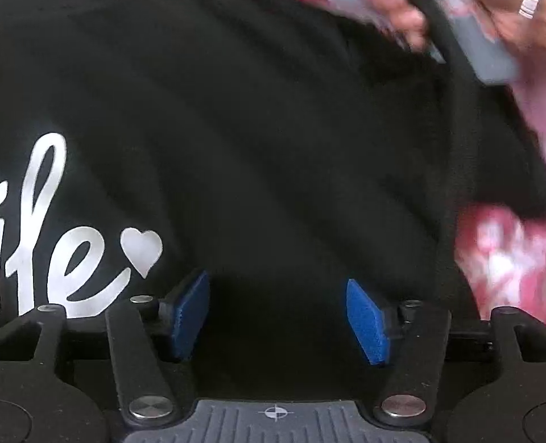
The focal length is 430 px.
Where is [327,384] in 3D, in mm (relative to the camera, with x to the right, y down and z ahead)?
(20, 60, 147)

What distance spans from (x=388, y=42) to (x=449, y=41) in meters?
0.10

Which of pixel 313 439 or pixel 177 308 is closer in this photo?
pixel 313 439

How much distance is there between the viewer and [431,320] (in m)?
0.09

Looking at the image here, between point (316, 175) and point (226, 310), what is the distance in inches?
3.17

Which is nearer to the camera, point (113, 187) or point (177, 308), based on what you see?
point (177, 308)

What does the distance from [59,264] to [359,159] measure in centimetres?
14.9

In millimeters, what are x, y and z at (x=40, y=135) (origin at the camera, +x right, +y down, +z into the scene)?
(-102, -36, 164)

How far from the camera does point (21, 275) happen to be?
0.437ft

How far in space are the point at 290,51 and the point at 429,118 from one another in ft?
0.33

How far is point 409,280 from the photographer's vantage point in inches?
7.07

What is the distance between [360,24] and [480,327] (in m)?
0.27

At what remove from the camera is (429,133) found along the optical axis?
246mm

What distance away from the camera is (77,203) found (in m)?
0.15

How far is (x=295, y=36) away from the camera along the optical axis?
259 mm

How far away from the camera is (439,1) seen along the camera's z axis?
0.637 ft

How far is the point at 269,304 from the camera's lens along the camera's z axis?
0.16 m

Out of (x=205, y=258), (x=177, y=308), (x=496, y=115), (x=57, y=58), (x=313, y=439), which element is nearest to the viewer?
(x=313, y=439)

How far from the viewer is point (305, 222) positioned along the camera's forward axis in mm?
182

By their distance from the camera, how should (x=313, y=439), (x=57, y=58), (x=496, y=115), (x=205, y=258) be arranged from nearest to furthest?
(x=313, y=439), (x=205, y=258), (x=57, y=58), (x=496, y=115)

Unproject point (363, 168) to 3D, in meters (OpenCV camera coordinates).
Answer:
(0.046, -0.026, 0.210)

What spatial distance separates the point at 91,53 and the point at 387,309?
0.624 ft

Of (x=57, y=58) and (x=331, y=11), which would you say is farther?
(x=331, y=11)
